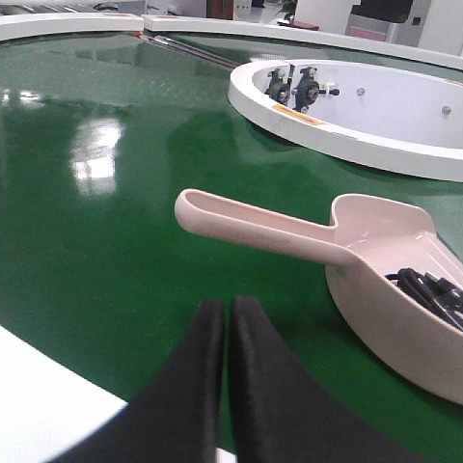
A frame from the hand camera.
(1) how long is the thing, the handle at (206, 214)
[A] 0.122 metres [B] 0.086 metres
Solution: A
